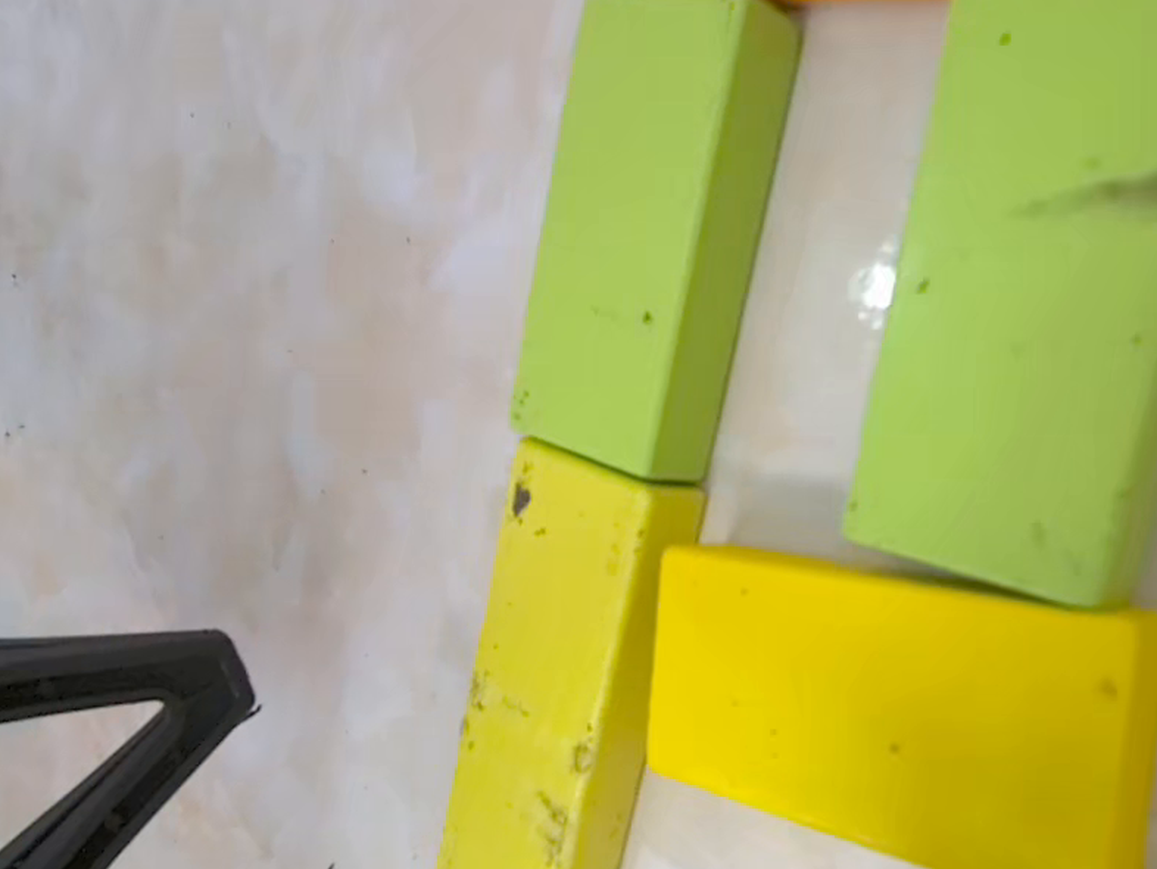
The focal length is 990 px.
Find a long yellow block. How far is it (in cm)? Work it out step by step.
Position in the image: (926, 718)
Edges: (653, 695), (1153, 772)
Size in the image = sqrt((1153 - 653)**2 + (772 - 695)**2) = 506 px
True size ~ 6.2 cm
Distance from the camera = focal length * true size / size in the image = 990 * 6.2 / 506 = 12.1 cm
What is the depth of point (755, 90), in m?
0.132
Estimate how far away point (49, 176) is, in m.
0.312
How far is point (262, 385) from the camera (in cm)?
23.1
